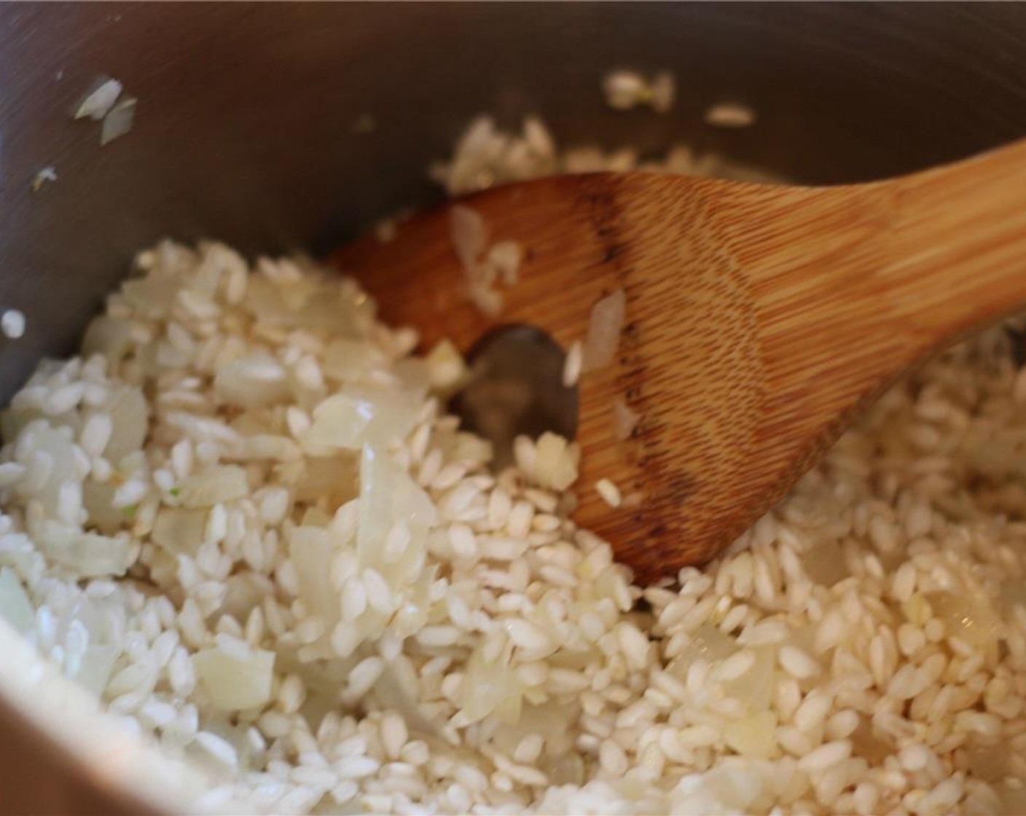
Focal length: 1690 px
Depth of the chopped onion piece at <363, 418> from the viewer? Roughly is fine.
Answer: In camera coordinates, the chopped onion piece at <363, 418> has a depth of 23 cm.
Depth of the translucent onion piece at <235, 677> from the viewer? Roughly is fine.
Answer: In camera coordinates, the translucent onion piece at <235, 677> has a depth of 21 cm.
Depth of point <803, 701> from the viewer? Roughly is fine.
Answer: In camera coordinates, point <803, 701> has a depth of 22 cm.
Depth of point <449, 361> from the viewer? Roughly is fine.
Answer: In camera coordinates, point <449, 361> has a depth of 25 cm.
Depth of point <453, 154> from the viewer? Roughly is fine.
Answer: In camera coordinates, point <453, 154> has a depth of 26 cm.
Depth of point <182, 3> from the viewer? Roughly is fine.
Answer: In camera coordinates, point <182, 3> has a depth of 23 cm.
